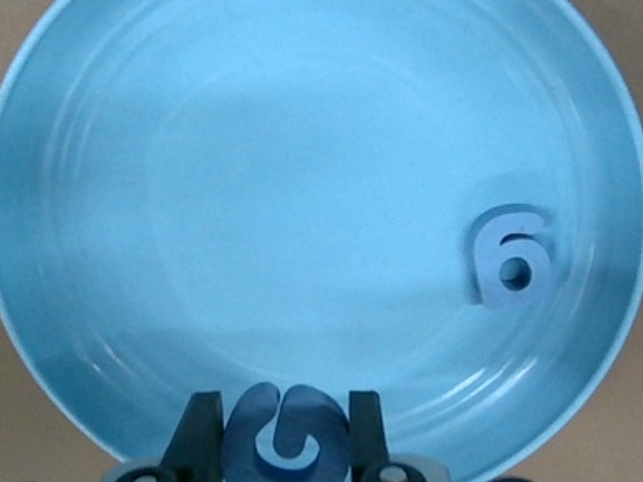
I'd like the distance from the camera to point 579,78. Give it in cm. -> 17.3
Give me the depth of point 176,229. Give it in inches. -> 8.3
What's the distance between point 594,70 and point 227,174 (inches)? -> 4.4
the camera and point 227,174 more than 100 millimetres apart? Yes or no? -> Yes
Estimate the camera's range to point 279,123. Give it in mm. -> 196
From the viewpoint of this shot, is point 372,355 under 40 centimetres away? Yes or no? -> Yes
